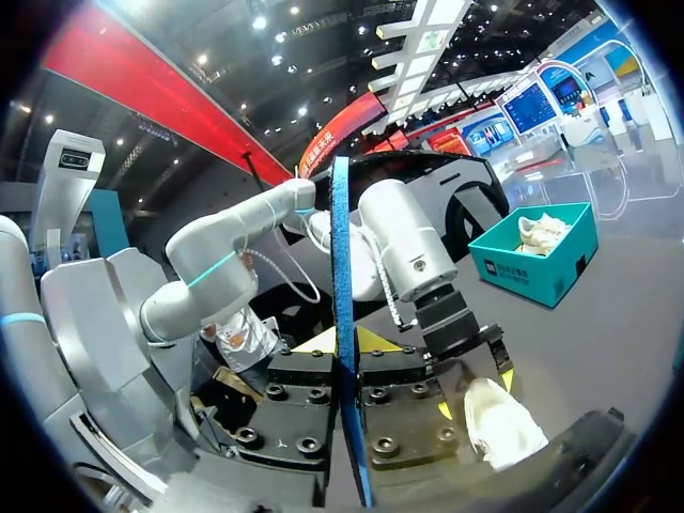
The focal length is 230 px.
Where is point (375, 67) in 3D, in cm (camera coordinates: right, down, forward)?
(85.2, -522.3, 511.9)

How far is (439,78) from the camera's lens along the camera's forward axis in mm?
5813

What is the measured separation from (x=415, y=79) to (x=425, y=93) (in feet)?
2.280

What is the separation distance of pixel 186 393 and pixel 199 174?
734.2 cm

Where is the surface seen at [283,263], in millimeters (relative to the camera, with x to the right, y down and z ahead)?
(-771, 217, 2707)

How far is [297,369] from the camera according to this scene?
7.6 cm

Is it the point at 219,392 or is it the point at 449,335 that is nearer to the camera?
the point at 449,335

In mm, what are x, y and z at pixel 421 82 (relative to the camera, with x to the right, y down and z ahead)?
(2517, -5471, 5872)

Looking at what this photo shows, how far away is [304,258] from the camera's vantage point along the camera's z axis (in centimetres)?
269.8

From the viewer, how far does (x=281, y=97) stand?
16.625 ft

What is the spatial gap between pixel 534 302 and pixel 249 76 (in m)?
6.217

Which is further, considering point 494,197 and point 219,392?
point 494,197

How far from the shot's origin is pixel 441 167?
257.1cm

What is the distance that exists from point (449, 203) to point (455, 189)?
0.209 metres

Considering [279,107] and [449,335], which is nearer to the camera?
[449,335]

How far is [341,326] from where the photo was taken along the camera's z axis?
90mm

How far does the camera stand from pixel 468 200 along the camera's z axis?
0.862 m

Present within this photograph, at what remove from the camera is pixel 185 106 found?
3469 millimetres

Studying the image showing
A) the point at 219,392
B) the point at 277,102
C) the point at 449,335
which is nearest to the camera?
the point at 449,335

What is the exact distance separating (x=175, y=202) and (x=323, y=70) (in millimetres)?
5979

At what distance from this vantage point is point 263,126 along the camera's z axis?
18.615 feet

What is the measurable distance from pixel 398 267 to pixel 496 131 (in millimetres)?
8064

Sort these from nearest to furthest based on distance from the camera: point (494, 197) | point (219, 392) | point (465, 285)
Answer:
point (465, 285) → point (219, 392) → point (494, 197)
